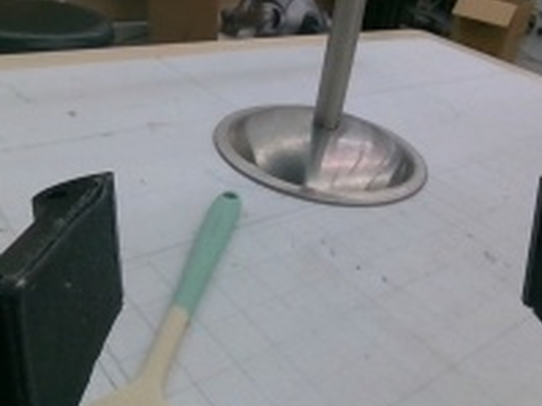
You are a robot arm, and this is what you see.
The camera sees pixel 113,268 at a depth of 3.7 inches.
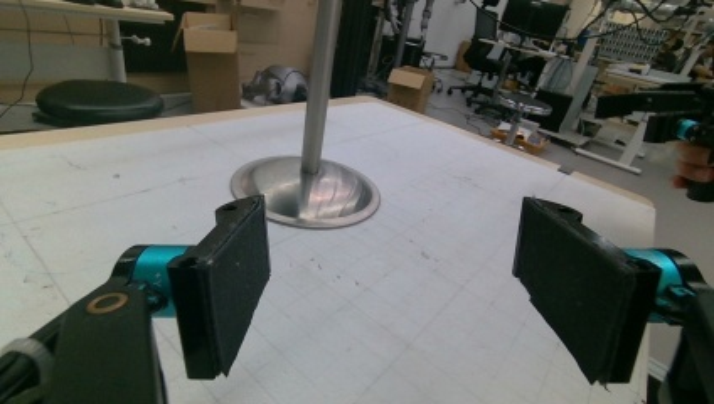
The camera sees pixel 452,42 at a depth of 165.6 inches.
